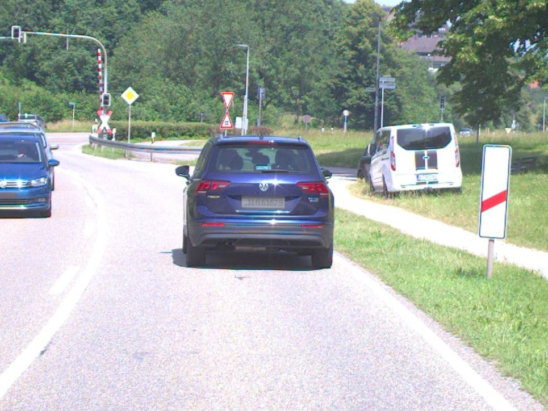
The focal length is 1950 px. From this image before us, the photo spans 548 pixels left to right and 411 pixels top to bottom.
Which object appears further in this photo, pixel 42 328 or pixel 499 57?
pixel 499 57

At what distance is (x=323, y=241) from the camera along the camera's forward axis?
22.7 m

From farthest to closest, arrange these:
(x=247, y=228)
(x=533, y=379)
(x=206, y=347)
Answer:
(x=247, y=228) → (x=206, y=347) → (x=533, y=379)

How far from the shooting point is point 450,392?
12.3 metres

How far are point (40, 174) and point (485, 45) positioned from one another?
26.4m

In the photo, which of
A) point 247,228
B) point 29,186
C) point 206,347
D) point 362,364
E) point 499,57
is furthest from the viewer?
point 499,57

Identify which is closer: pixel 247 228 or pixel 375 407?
pixel 375 407

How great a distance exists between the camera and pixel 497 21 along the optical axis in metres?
61.5

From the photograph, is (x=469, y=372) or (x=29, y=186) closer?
(x=469, y=372)

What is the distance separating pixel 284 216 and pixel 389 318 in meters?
5.22

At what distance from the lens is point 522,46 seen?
61496 millimetres

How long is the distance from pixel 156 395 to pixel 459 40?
51798 mm

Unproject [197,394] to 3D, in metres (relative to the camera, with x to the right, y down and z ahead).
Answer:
(-0.47, 1.16, 12.02)

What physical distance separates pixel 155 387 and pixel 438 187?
3741 cm

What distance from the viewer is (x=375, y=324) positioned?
17065mm

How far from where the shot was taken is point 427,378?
1305 centimetres

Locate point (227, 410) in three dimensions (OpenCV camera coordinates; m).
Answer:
(-0.27, 1.18, 11.28)

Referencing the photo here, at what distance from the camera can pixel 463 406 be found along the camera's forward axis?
38.2 ft

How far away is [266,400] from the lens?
1174 cm

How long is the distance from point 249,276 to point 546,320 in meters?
6.38

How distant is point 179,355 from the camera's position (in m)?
14.2

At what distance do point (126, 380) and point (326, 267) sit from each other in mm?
11910

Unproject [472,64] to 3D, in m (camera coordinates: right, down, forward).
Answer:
(6.24, -4.39, 61.12)
